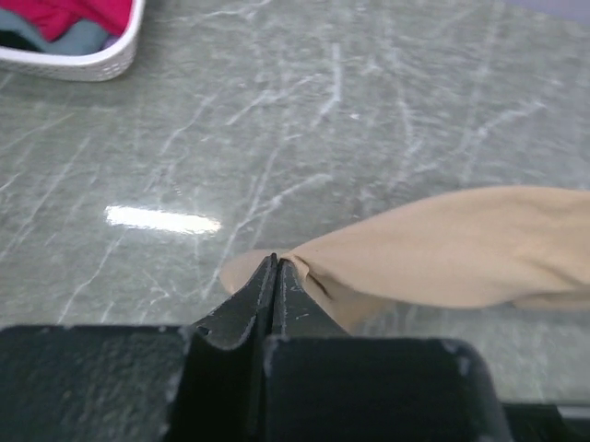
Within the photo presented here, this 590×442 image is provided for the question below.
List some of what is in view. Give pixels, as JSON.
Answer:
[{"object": "cloth", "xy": [442, 247]}]

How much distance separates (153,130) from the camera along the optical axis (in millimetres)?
496

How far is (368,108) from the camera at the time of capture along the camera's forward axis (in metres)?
0.573

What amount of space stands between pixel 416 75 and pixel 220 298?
1.572 ft

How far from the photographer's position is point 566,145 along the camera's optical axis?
64.9 cm

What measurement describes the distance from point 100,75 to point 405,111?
450 millimetres

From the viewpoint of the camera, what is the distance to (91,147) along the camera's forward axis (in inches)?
18.72

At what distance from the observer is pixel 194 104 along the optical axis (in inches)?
20.25

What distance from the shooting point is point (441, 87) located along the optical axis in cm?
61.0

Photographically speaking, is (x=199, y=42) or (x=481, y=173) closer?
(x=199, y=42)

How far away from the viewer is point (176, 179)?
49.3 centimetres

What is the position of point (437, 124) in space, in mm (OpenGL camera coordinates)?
(239, 164, -596)

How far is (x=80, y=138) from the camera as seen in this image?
1.556 ft

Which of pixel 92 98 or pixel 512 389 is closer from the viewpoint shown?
pixel 92 98

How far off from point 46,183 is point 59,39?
0.594 feet

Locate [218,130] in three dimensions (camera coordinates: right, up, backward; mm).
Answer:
(-108, 133, -516)

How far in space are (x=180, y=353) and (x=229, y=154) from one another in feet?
1.638

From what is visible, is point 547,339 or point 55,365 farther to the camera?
point 547,339
